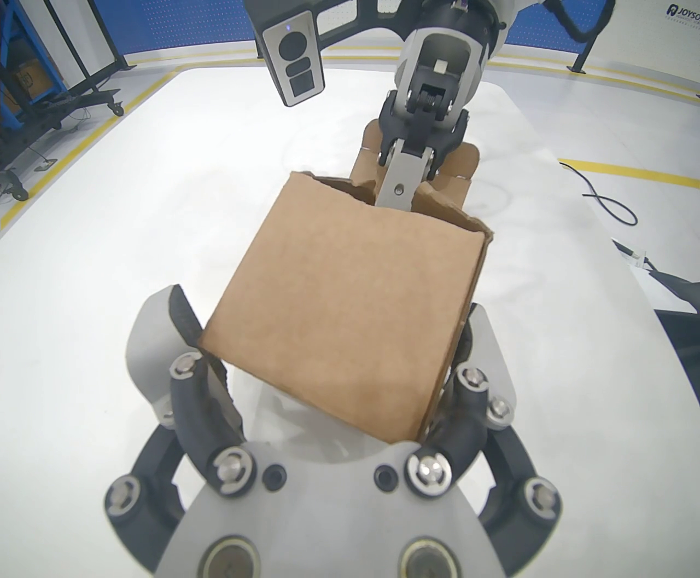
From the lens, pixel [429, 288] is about 10 centimeters away.
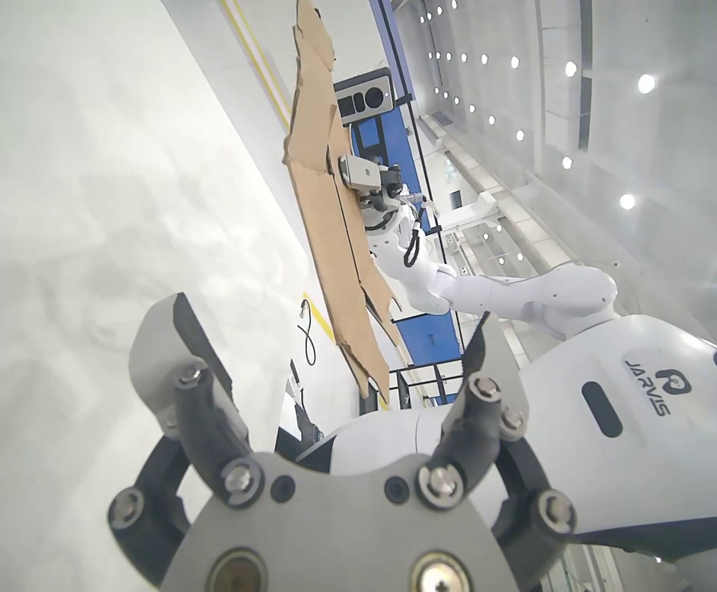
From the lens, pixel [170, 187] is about 35 centimeters away.
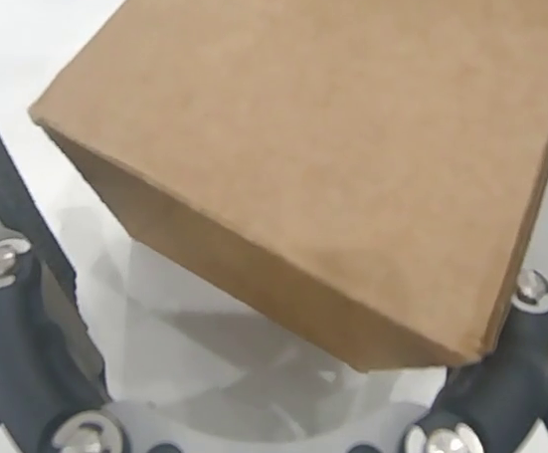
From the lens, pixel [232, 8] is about 10 centimeters away.
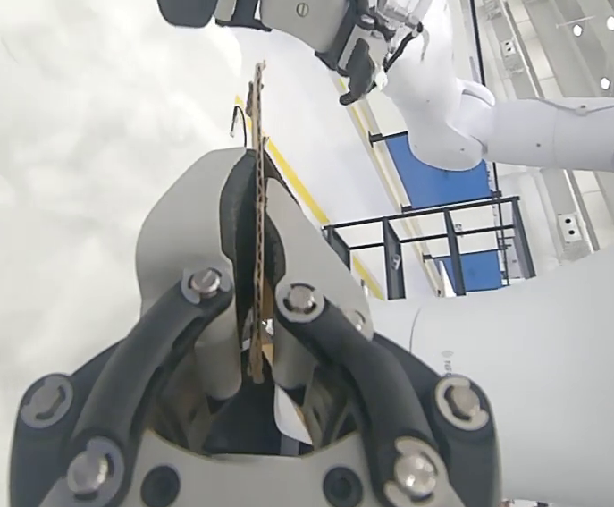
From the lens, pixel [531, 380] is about 43 centimeters away.
